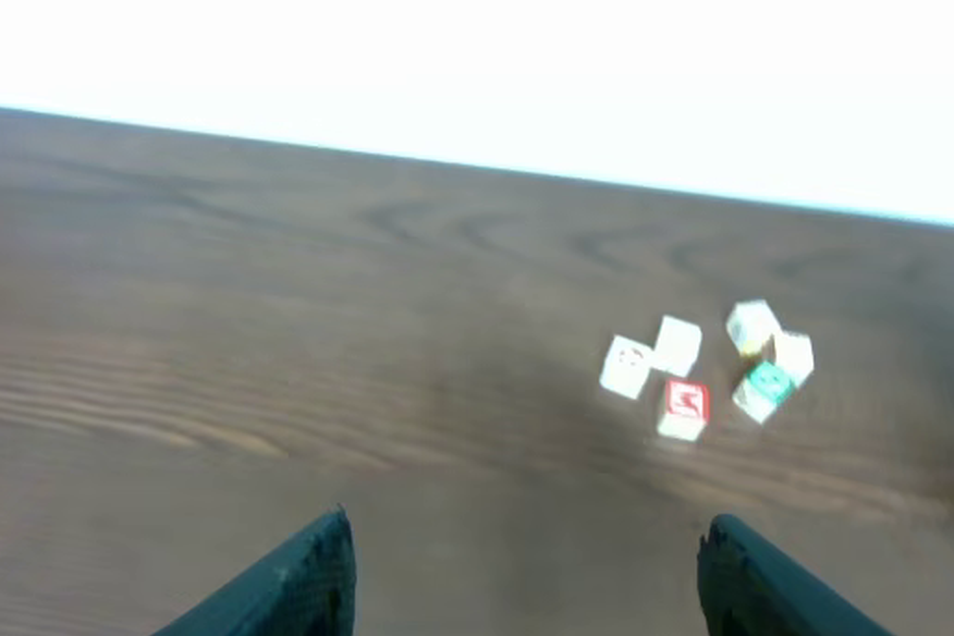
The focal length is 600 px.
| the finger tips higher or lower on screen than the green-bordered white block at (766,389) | Lower |
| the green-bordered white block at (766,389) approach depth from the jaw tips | 32.1 cm |
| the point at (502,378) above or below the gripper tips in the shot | Above |
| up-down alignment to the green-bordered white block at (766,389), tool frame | Down by 16.6 cm |
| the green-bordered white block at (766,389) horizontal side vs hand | Right |
